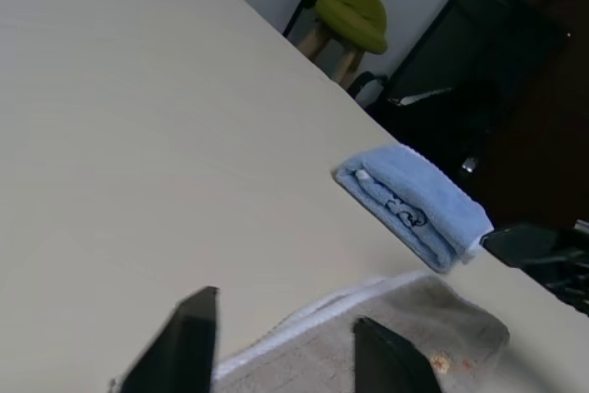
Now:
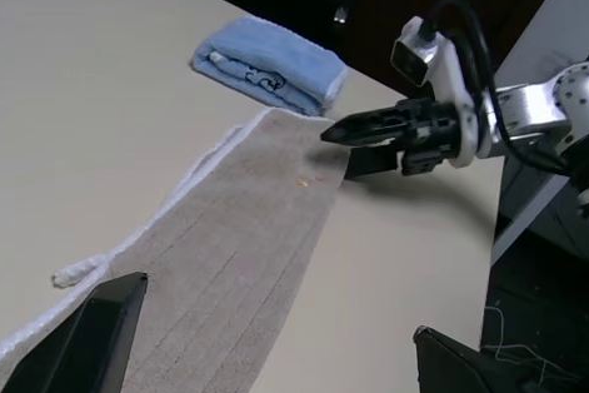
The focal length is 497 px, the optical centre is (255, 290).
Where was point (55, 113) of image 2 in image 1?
[189, 179]
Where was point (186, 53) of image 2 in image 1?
[332, 161]
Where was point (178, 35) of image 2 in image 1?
[327, 143]
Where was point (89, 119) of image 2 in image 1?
[220, 196]
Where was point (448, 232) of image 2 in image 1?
out of view
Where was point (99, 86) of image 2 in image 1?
[239, 167]
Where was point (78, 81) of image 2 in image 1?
[220, 156]
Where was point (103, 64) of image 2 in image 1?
[249, 147]
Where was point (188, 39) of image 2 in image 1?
[335, 149]
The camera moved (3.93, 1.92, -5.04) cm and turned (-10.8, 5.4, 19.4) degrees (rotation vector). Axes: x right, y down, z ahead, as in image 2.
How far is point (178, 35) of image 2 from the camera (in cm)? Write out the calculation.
Same point in image 1: (327, 143)
Lens distortion: small
Corrected for the turn = (327, 143) rotated by (10.8, -5.4, -19.4) degrees = (211, 27)
Shift in x = 211 - 178 = 33 px
Pixels from centre = 211 - 255 = -44 px
Depth = (focal length * move right - pixels from centre * move ahead) / shift = (497 * 3.93 - (-44) * (-5.04)) / 33 = (1953.21 - 221.76) / 33 = 1731.45 / 33 = 52.5 cm
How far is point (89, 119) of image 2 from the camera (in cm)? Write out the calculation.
Same point in image 1: (220, 196)
Lens distortion: small
Corrected for the turn = (220, 196) rotated by (10.8, -5.4, -19.4) degrees = (122, 121)
Shift in x = 122 - 89 = 33 px
Pixels from centre = 122 - 255 = -133 px
Depth = (focal length * move right - pixels from centre * move ahead) / shift = (497 * 3.93 - (-133) * (-5.04)) / 33 = (1953.21 - 670.32) / 33 = 1282.89 / 33 = 38.9 cm
